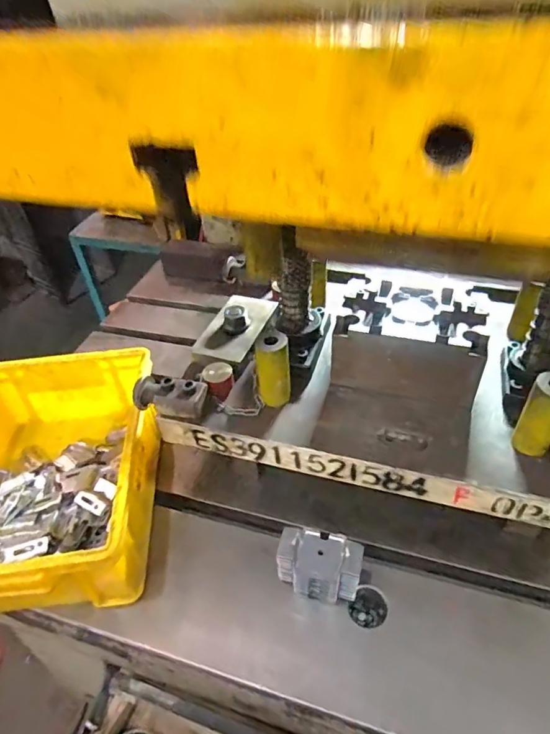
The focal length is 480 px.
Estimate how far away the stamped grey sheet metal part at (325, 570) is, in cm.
55.7
